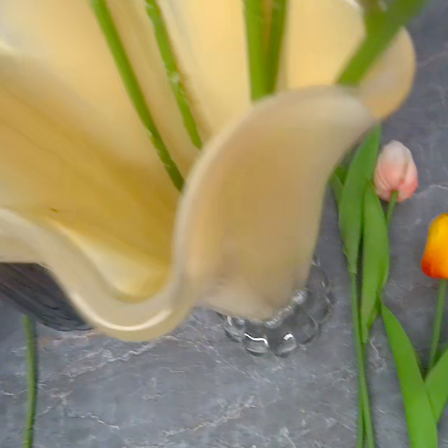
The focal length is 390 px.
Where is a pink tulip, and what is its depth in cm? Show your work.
Location: (396, 171)
Edges: (396, 141), (396, 192)
Size in the image = 192 - 141 = 51 px
Actual size: about 4.1 cm
Distance = focal length * actual size / size in the image = 390 * 4.1 / 51 = 31.4 cm
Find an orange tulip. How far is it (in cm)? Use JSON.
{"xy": [447, 246], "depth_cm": 26.4}
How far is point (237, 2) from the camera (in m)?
0.14
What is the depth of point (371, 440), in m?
0.26
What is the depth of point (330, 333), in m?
0.29
